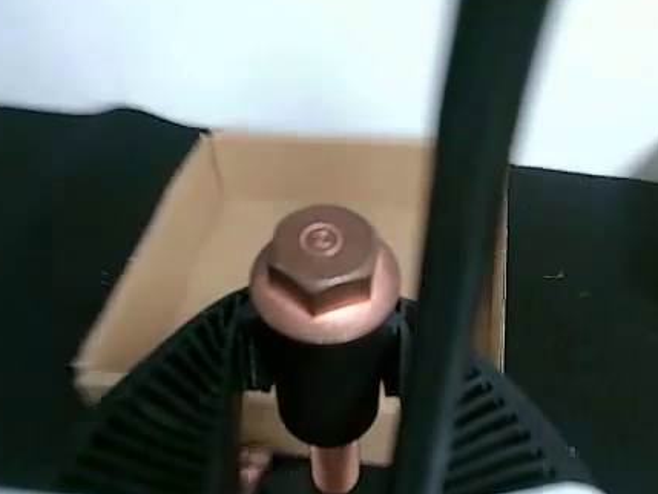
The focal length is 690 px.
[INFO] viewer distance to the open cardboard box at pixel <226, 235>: 36.9 centimetres
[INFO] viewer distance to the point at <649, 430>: 27.2 centimetres
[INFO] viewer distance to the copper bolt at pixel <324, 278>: 10.2 centimetres
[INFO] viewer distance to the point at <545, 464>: 8.8 centimetres
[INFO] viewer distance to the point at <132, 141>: 42.3 centimetres
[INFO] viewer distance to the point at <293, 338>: 10.9 centimetres
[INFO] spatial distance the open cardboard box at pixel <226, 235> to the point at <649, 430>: 21.5 centimetres
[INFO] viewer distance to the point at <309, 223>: 10.8 centimetres
